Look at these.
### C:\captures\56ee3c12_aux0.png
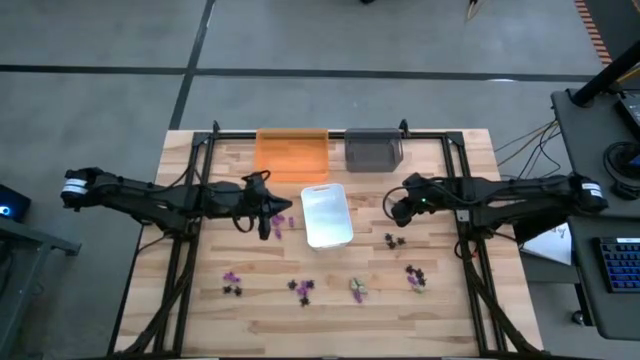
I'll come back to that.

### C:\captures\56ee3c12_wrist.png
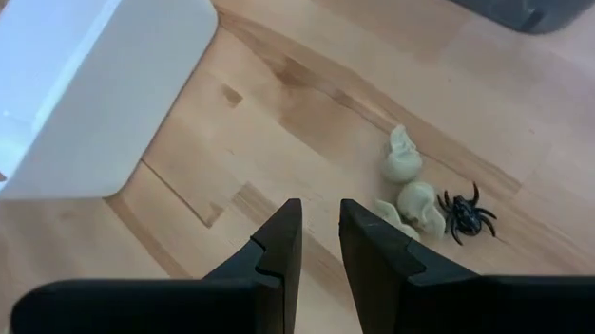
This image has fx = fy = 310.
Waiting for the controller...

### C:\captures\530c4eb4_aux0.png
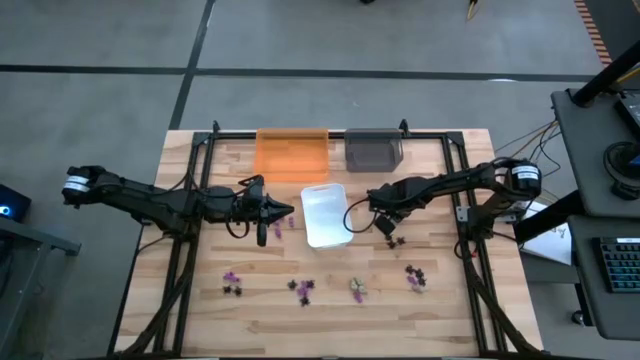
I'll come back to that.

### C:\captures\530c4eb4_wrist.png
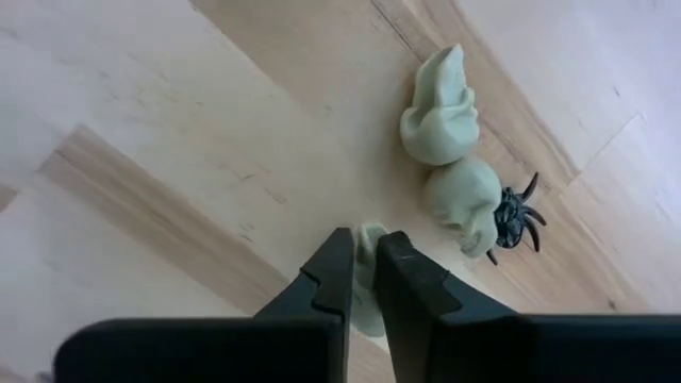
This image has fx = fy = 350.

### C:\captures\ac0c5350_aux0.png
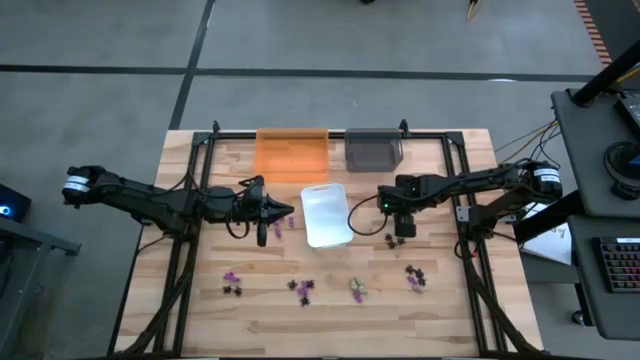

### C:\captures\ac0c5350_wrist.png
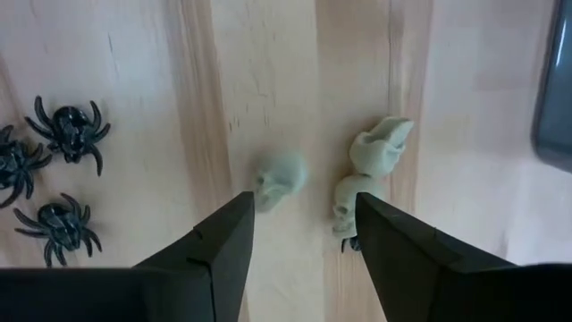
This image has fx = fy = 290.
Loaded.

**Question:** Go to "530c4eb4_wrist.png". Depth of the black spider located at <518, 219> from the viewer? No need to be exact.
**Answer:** 12 cm

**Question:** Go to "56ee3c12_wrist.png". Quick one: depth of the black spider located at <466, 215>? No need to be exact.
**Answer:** 17 cm

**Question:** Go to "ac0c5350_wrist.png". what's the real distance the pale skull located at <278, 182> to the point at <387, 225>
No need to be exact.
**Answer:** 6 cm

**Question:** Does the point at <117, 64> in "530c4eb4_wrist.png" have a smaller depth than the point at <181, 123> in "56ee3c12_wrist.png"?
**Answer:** yes

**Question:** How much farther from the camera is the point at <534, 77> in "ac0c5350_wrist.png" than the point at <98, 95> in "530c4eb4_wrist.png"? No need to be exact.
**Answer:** 7 cm

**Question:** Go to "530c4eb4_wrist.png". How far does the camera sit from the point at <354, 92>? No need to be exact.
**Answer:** 11 cm

